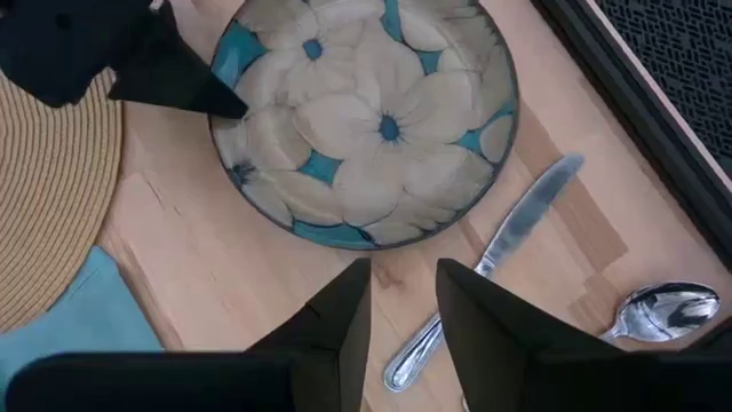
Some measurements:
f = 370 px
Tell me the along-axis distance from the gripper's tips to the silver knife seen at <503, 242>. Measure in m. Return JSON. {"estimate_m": 0.147}
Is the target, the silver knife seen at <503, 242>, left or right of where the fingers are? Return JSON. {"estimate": "right"}
